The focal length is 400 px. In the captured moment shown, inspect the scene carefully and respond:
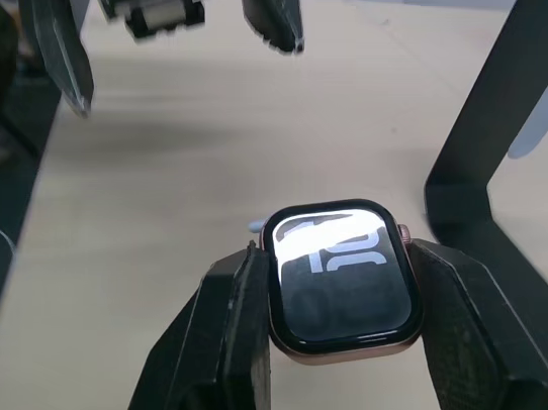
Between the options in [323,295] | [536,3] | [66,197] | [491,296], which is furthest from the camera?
[66,197]

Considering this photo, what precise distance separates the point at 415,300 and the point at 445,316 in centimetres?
1.0

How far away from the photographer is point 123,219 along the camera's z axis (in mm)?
234

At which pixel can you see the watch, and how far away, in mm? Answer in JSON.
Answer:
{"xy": [343, 274], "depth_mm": 92}

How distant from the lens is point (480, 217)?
0.857ft

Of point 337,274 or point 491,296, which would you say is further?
point 337,274

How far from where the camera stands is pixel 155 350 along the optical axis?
0.07 m

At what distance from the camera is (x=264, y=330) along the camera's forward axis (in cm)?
7.6

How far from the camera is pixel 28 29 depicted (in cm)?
14.6

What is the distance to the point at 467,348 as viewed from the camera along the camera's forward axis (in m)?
0.06

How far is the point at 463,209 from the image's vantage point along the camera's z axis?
0.853 ft

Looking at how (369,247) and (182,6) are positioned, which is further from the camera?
(182,6)

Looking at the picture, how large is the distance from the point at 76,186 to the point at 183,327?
217mm

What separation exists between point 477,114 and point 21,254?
263mm

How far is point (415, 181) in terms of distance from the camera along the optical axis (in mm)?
289

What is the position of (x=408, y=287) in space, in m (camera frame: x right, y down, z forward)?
(0.030, 0.018, 0.087)

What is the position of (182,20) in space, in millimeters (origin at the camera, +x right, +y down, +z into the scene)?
(-44, -88, 192)

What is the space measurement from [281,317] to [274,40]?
0.11 m
